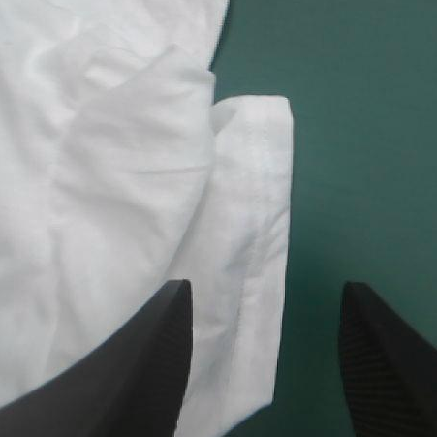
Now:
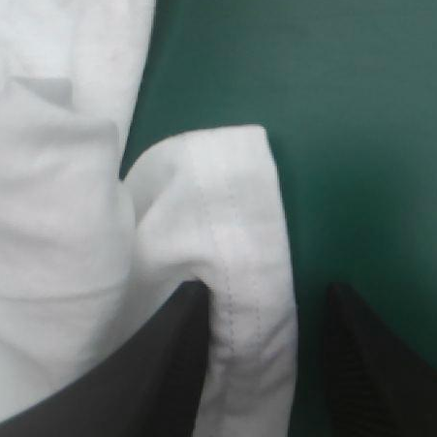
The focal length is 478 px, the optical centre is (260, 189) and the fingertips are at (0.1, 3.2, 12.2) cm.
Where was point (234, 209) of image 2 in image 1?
[265, 140]
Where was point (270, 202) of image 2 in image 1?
[287, 138]
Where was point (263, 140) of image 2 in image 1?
[286, 104]
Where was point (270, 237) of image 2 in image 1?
[283, 159]
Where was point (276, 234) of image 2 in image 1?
[287, 158]
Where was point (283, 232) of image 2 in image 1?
[291, 157]
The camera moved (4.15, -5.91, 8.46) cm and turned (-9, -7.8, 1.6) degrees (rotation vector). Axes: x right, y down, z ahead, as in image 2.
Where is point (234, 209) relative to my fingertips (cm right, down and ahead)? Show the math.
In image 1: (265, 140)
Lens distortion: small
With the camera's turn undone = (265, 140) rotated by (9, 7.8, -1.6) degrees = (329, 60)
Shift in y = 60 − 209 = -149 px
Pixels from centre = 60 − 189 = -129 px
Depth = (focal length × move down − pixels from centre × move ahead) / shift = (478 × (-5.91) − (-129) × 8.46) / (-149) = (-2824.98 − (-1091.34)) / (-149) = -1733.64 / (-149) = 11.6 cm
Right of the camera = (x − centre x) × depth / focal length = (234 − 260) × 11.6 / 478 = -0.6 cm
Down from the camera = (y − centre y) × depth / focal length = (209 − 189) × 11.6 / 478 = 0.5 cm
Offset = (right, down, depth) − fingertips = (-0.6, 0.5, 11.6) − (0.1, 3.2, 12.2) = (-0.7, -2.7, -0.6) cm
Between the fingers? no
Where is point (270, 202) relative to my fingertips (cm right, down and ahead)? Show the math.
In image 1: (287, 138)
Lens distortion: small
With the camera's turn undone = (287, 138) rotated by (9, 7.8, -1.6) degrees = (353, 57)
Shift in y = 57 − 202 = -145 px
Pixels from centre = 57 − 189 = -132 px
Depth = (focal length × move down − pixels from centre × move ahead) / shift = (478 × (-5.91) − (-132) × 8.46) / (-145) = (-2824.98 − (-1116.72)) / (-145) = -1708.26 / (-145) = 11.8 cm
Right of the camera = (x − centre x) × depth / focal length = (270 − 260) × 11.8 / 478 = 0.2 cm
Down from the camera = (y − centre y) × depth / focal length = (202 − 189) × 11.8 / 478 = 0.3 cm
Offset = (right, down, depth) − fingertips = (0.2, 0.3, 11.8) − (0.1, 3.2, 12.2) = (0.1, -2.9, -0.4) cm
Between the fingers? no
